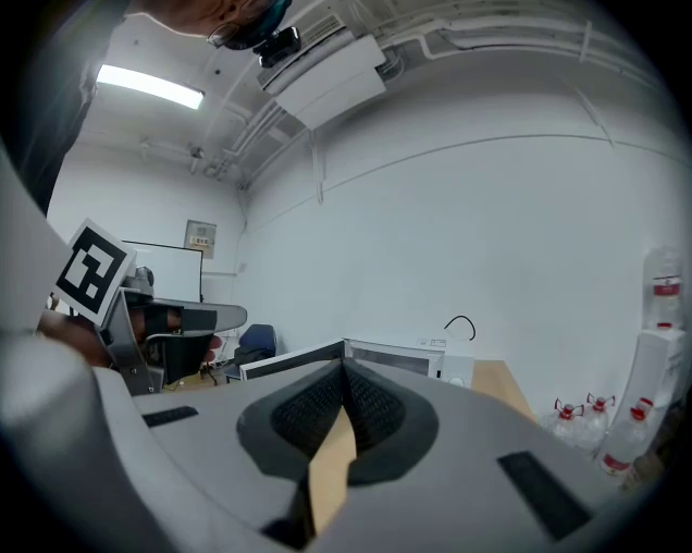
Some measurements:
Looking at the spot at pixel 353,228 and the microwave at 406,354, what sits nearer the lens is the microwave at 406,354.
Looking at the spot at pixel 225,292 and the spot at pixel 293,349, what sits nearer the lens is the spot at pixel 293,349.
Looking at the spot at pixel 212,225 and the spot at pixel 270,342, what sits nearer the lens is the spot at pixel 270,342.
